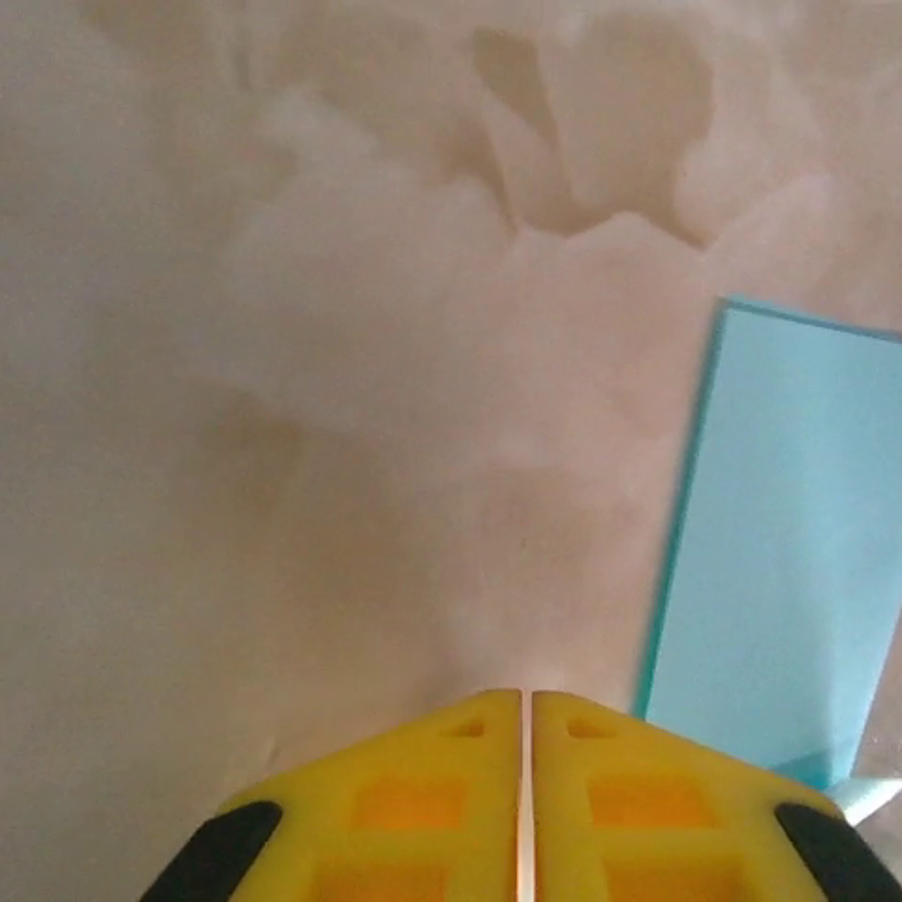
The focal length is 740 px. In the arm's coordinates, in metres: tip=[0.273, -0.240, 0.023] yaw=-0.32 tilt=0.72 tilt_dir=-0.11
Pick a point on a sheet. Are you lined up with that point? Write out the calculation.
Sheet: pixel (807, 545)
Going straight down, the gripper lands at: (474, 686)
Error right in the picture ≈ 0.082 m
Error up in the picture ≈ -0.002 m
Picture right, in the arm's axes = (cos(yaw), sin(yaw)) = (cos(-0.32), sin(-0.32)) = (0.949, -0.315)
Picture up, in the arm's axes = (-sin(yaw), cos(yaw)) = (0.315, 0.949)
Move = error right × picture right + error up × picture up = 0.082 × (0.949, -0.315) + (-0.002) × (0.315, 0.949) = (0.077, -0.028) m
Goal = tip + move = (0.273, -0.240) + (0.077, -0.028) = (0.350, -0.268) m
Distance to move = √(0.077² + (-0.028)²) = 0.082 m
Lined up (within 0.02 m)? 0.082 ≥ 0.02, so no
